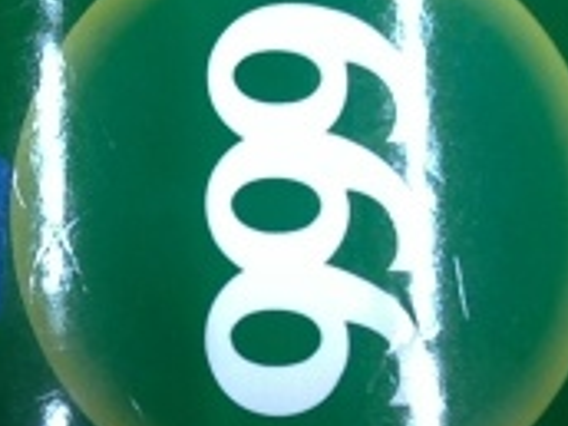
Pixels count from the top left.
Prompt: what is distance of the spot at x=450, y=61 to the camera
Response: 0.076 meters.

Prompt: What's the depth of the spot at x=120, y=137 in this frame?
Response: 0.071 meters.

Prompt: Depth reading at the box at x=305, y=279?
Response: 0.072 meters.

Prompt: how far apart the box at x=305, y=279 and the spot at x=120, y=137
Response: 0.023 meters.

Prompt: Distance of the spot at x=450, y=61 relative to the spot at x=236, y=285?
Response: 0.031 meters.

Prompt: Please report the distance between the lens and the spot at x=123, y=71.
Response: 0.072 meters.

Prompt: Find out if the spot at x=236, y=285 is farther than 0.09 meters from the camera
Response: No.

